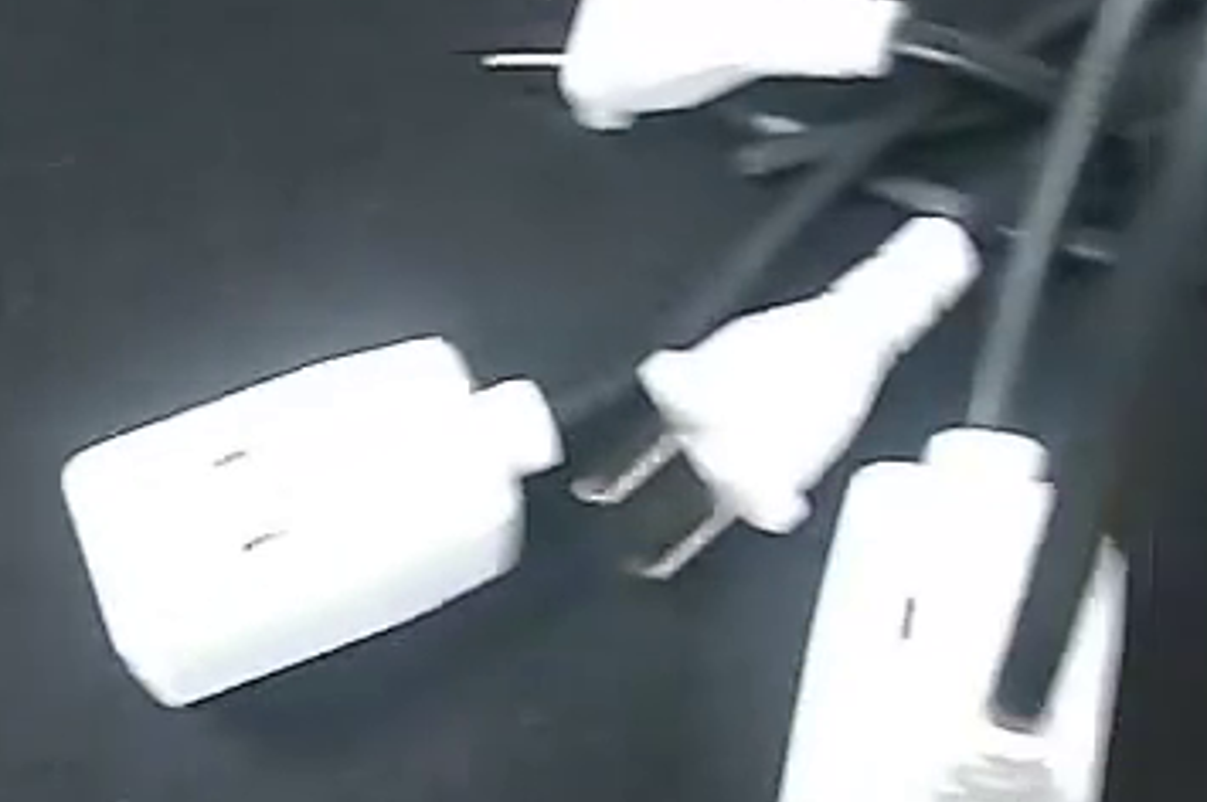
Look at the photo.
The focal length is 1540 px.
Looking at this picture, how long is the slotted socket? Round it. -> 6 cm
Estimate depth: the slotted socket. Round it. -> 17 cm
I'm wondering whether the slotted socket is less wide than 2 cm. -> no
